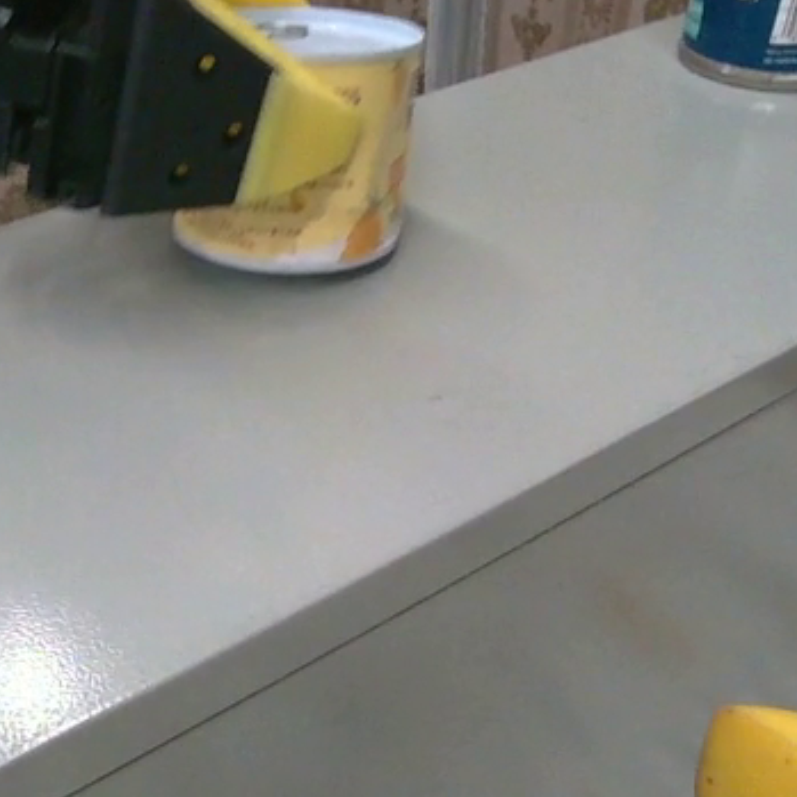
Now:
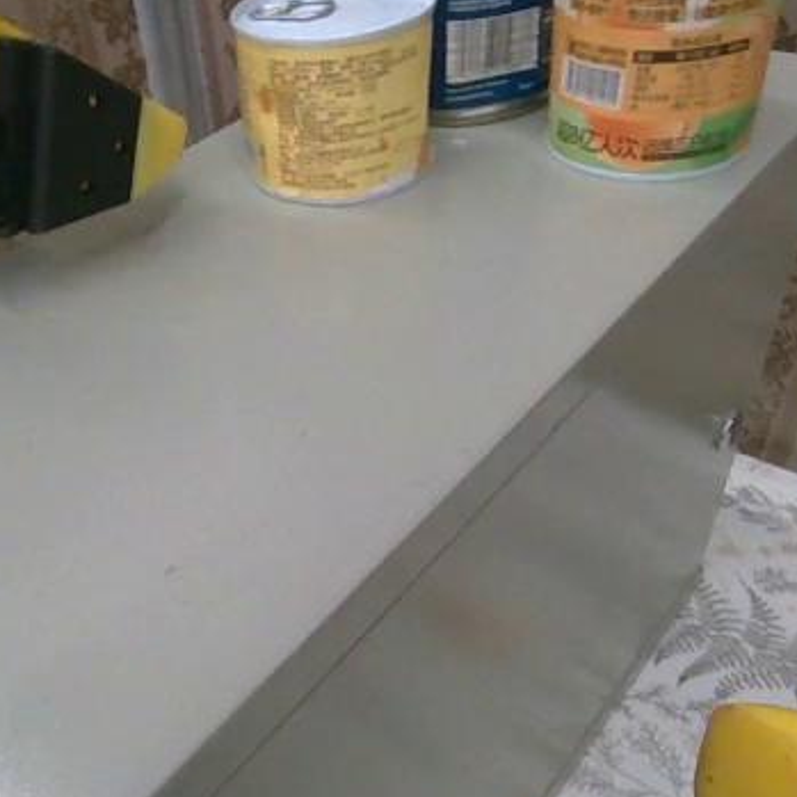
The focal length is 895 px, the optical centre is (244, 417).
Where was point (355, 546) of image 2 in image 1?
[614, 412]
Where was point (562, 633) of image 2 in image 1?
[766, 616]
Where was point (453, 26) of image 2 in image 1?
out of view
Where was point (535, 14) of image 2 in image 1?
out of view
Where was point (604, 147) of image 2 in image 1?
out of view
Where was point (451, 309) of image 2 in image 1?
[738, 242]
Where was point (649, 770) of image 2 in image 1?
out of view
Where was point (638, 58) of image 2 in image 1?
out of view
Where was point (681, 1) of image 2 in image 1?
out of view
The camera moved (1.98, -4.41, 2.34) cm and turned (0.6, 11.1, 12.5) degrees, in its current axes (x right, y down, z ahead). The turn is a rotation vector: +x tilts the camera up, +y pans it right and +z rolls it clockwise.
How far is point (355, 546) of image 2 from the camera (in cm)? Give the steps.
In image 1: (614, 412)
Lens distortion: small
Without the rotation = (614, 412) rotated by (-0.6, -11.1, -12.5) degrees = (417, 364)
Disparity in y = 364 - 546 = -182 px
Pixels from centre = 364 - 417 = -53 px
Depth = (focal length * move down - pixels from centre * move ahead) / disparity = (895 * (-4.41) - (-53) * 2.34) / (-182) = (-3946.95 - (-124.02)) / (-182) = -3822.93 / (-182) = 21.0 cm
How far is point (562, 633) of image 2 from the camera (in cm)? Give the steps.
In image 1: (766, 616)
Lens distortion: small
Without the rotation = (766, 616) rotated by (-0.6, -11.1, -12.5) degrees = (584, 518)
Disparity in y = 518 - 633 = -115 px
Pixels from centre = 518 - 417 = 101 px
Depth = (focal length * move down - pixels from centre * move ahead) / disparity = (895 * (-4.41) - 101 * 2.34) / (-115) = (-3946.95 - 236.34) / (-115) = -4183.29 / (-115) = 36.4 cm
